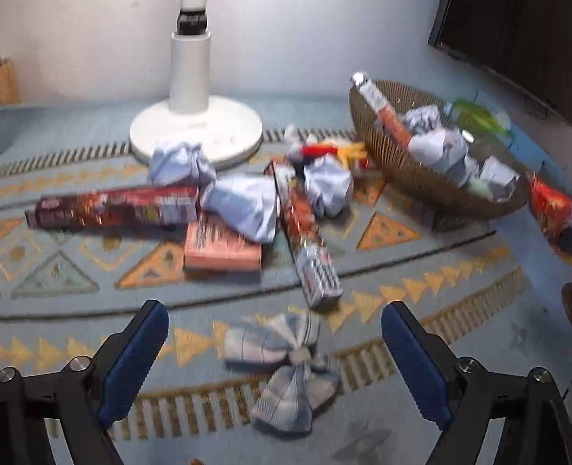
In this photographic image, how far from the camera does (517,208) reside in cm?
24.0

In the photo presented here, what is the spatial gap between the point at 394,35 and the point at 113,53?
0.44 m

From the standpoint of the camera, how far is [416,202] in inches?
12.48

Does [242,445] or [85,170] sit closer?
[242,445]

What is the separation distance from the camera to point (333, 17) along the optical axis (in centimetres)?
34.6

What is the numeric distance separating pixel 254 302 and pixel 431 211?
0.23 m

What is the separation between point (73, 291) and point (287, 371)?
16.5 centimetres

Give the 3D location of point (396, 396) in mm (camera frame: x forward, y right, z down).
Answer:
(171, 78, 115)

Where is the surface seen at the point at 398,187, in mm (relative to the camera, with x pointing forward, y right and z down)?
(329, 135, -53)

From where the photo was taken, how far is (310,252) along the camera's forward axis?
0.713 ft

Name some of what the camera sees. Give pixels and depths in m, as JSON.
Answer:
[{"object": "white lamp", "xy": [194, 129], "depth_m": 0.304}, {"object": "pink box", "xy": [223, 247], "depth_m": 0.204}, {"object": "basket", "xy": [408, 172], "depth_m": 0.252}, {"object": "plush toy", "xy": [323, 150], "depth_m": 0.259}, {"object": "patterned mat", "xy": [36, 323], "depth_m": 0.148}, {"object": "plaid cloth bow", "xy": [288, 371], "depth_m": 0.160}]

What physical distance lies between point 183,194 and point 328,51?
0.34 m

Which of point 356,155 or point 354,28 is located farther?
point 354,28

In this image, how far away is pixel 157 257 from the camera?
0.21 metres

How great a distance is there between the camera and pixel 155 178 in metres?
0.23

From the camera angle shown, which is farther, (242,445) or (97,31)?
(97,31)

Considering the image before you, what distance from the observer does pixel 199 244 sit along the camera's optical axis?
203mm

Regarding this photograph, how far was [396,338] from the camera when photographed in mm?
94
